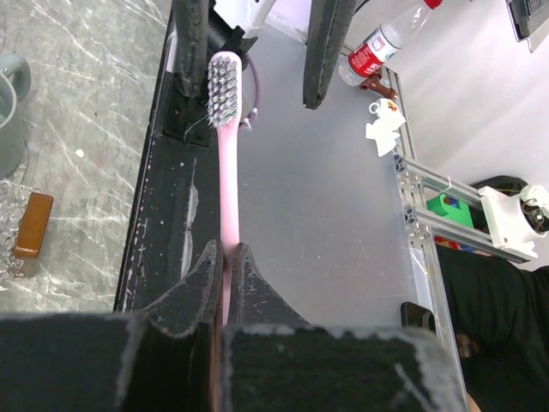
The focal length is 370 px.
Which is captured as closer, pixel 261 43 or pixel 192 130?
pixel 192 130

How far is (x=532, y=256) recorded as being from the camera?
35.95 inches

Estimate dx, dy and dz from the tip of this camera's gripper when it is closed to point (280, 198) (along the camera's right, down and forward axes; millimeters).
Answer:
(26, -30, 434)

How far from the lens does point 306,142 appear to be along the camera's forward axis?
0.674 metres

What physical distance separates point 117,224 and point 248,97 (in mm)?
325

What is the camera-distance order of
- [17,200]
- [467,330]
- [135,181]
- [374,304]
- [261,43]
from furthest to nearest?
1. [467,330]
2. [261,43]
3. [374,304]
4. [135,181]
5. [17,200]

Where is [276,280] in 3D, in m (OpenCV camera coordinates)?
(0.002, 0.103, 0.518)

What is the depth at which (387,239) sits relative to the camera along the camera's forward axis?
0.692 m

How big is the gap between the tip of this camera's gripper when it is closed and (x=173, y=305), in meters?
0.067

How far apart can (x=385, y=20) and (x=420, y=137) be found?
29.17 inches

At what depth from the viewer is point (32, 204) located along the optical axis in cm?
31.0

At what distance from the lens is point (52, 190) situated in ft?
1.306

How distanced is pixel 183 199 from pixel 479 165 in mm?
1590

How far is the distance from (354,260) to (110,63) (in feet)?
1.574

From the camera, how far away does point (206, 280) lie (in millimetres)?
100

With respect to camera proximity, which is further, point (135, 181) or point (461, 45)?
point (461, 45)

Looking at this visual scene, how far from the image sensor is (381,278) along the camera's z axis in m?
0.642

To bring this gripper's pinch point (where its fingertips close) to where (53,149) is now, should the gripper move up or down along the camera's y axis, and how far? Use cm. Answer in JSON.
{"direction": "up", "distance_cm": 8.4}

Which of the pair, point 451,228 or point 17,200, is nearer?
point 17,200

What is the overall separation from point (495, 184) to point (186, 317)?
6.830 feet

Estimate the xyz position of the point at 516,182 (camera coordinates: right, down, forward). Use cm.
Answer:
(116.7, -11.4, 186.0)

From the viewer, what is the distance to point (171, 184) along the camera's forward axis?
48.3 centimetres

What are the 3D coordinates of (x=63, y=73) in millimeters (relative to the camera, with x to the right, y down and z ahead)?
(-274, -173, 461)

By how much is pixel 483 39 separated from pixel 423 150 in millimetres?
520

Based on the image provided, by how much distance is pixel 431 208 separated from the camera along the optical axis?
81.5 centimetres

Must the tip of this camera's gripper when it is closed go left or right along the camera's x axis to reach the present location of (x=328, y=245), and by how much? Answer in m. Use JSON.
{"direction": "right", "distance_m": 0.101}

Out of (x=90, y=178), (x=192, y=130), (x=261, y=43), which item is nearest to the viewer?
(x=90, y=178)
